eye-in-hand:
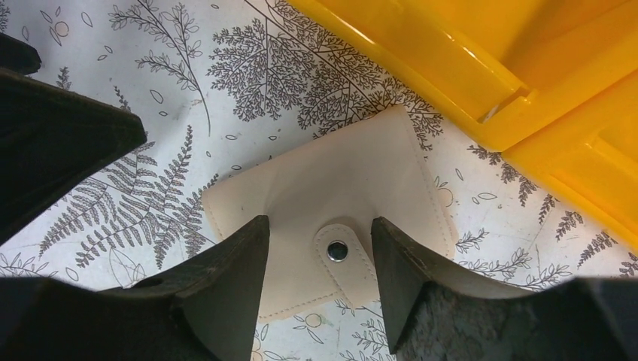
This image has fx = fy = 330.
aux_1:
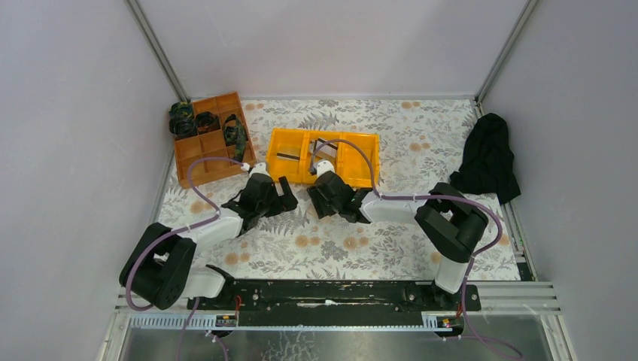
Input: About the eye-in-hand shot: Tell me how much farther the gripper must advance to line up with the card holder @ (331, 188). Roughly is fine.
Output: 12 mm
